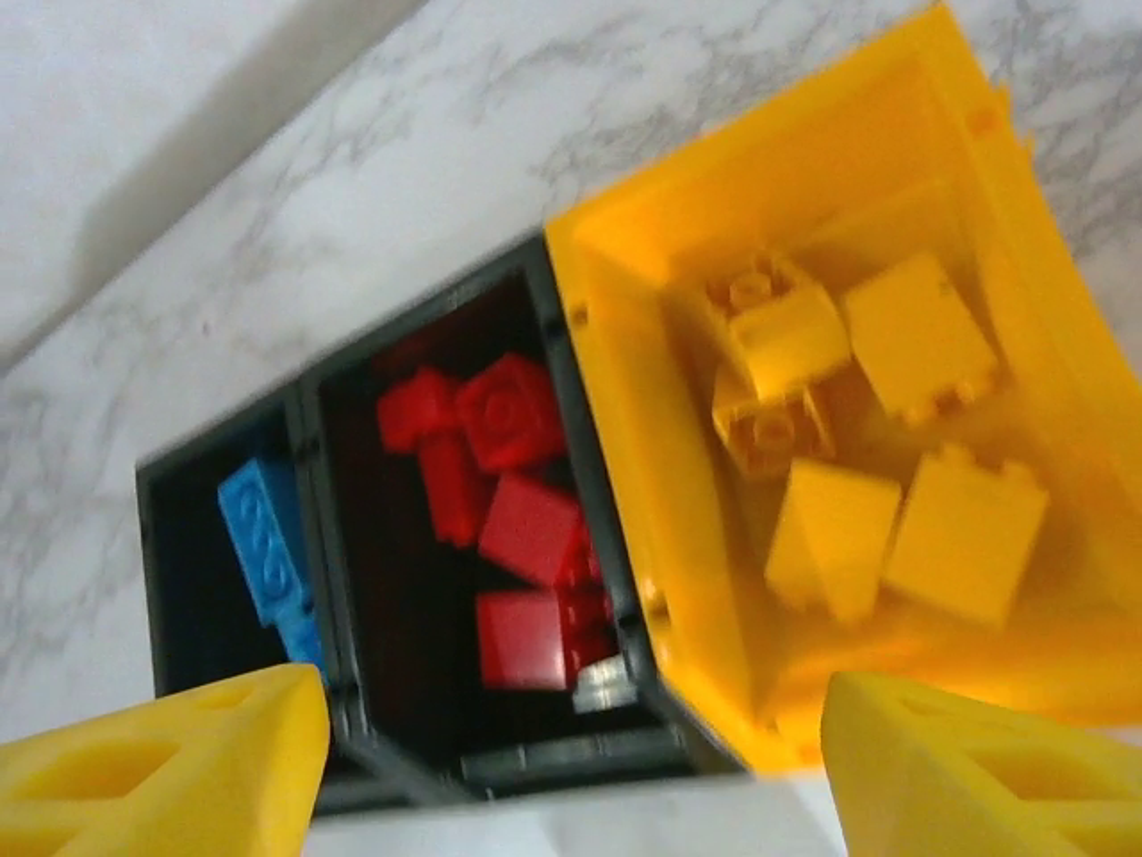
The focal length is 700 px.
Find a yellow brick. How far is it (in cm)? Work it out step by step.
Location: (839, 513)
Endpoints: (816, 602), (848, 472)
Size in the image = sqrt((848 - 816)^2 + (602 - 472)^2) = 134 px
Real size ≈ 4.0 cm
Distance = focal length * real size / size in the image = 700 * 4.0 / 134 = 20.9 cm
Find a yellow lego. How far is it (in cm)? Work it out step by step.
Location: (969, 522)
Endpoints: (940, 607), (988, 471)
Size in the image = sqrt((988 - 940)^2 + (607 - 471)^2) = 144 px
Real size ≈ 4.0 cm
Distance = focal length * real size / size in the image = 700 * 4.0 / 144 = 19.4 cm
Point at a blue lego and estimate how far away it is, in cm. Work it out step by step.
Location: (259, 500)
Endpoints: (247, 462), (298, 613)
Size in the image = sqrt((298 - 247)^2 + (613 - 462)^2) = 159 px
Real size ≈ 7.2 cm
Distance = focal length * real size / size in the image = 700 * 7.2 / 159 = 31.7 cm
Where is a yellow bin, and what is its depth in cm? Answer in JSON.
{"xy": [889, 159], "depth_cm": 21.1}
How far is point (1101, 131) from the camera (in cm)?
21.3
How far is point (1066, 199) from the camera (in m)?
0.22
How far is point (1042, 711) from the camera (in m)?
0.17
